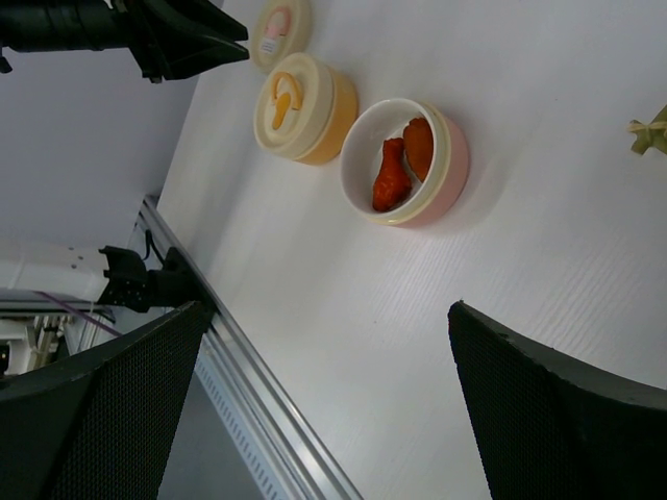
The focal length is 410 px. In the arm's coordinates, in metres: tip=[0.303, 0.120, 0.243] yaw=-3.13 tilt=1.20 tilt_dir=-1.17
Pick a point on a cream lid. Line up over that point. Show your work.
Cream lid: at (307, 99)
Going straight down, the gripper lands at: (530, 316)
Error right in the picture ≈ -0.190 m
Error up in the picture ≈ 0.230 m
Picture right, in the arm's axes = (cos(yaw), sin(yaw)) = (cos(-3.13), sin(-3.13)) = (-1.000, -0.012)
Picture up, in the arm's axes = (-sin(yaw), cos(yaw)) = (0.012, -1.000)
Move = error right × picture right + error up × picture up = -0.190 × (-1.000, -0.012) + 0.230 × (0.012, -1.000) = (0.193, -0.228) m
New position = tip + move = (0.303, 0.120) + (0.193, -0.228) = (0.496, -0.108) m
Distance to move = √(0.193² + (-0.228)²) = 0.299 m
Lined up before the move (within 0.02 m)? 0.299 ≥ 0.02, so no
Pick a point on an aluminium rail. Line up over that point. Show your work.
Aluminium rail: at (261, 417)
Going straight down, the gripper lands at: (530, 316)
Error right in the picture ≈ -0.349 m
Error up in the picture ≈ -0.130 m
Picture right, in the arm's axes = (cos(yaw), sin(yaw)) = (cos(-3.13), sin(-3.13)) = (-1.000, -0.012)
Picture up, in the arm's axes = (-sin(yaw), cos(yaw)) = (0.012, -1.000)
Move = error right × picture right + error up × picture up = -0.349 × (-1.000, -0.012) + (-0.130) × (0.012, -1.000) = (0.347, 0.134) m
New position = tip + move = (0.303, 0.120) + (0.347, 0.134) = (0.650, 0.254) m
Distance to move = √(0.347² + 0.134²) = 0.372 m
Lined up before the move (within 0.02 m)? 0.372 ≥ 0.02, so no
